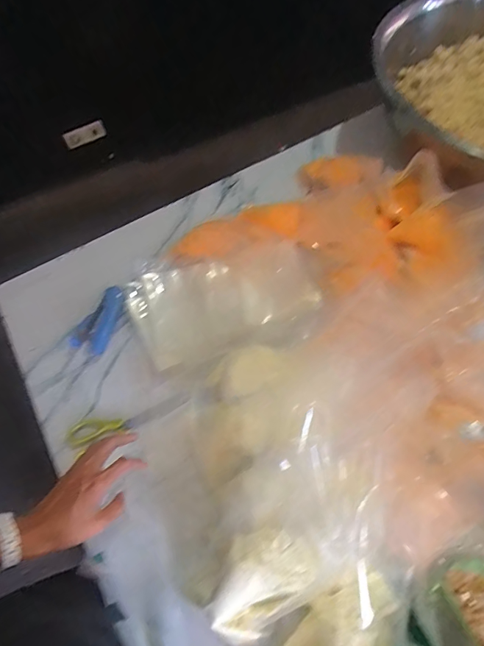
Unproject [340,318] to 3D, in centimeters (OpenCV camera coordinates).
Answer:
(14.8, -0.7, 62.7)

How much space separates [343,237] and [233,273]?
19.6 cm

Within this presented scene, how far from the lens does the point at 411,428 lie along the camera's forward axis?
545mm

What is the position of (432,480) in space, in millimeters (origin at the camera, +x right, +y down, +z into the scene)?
(240, 198, 530)

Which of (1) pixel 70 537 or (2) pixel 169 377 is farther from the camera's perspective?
(2) pixel 169 377

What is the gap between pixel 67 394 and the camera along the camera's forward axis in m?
0.67

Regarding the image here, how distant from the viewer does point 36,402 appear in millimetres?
658

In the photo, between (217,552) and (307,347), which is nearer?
(217,552)

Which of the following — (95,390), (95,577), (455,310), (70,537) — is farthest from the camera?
(95,390)

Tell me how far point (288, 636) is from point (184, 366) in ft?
1.22

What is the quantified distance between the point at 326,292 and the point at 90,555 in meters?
0.50

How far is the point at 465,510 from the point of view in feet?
1.70

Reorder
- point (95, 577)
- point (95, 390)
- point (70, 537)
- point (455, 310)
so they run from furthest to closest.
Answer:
point (95, 390) → point (455, 310) → point (95, 577) → point (70, 537)

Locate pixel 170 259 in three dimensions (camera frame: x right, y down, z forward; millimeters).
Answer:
(-129, -114, 754)

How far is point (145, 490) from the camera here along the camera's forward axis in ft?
1.93

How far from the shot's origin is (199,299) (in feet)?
2.40

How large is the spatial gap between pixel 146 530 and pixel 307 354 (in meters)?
0.33

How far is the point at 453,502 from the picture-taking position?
52.1 cm

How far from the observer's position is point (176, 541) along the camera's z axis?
0.57 meters

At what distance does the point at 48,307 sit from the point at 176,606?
55.3 cm

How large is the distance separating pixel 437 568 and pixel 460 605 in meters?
0.04

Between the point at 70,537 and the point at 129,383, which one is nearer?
the point at 70,537

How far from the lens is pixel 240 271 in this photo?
0.74m
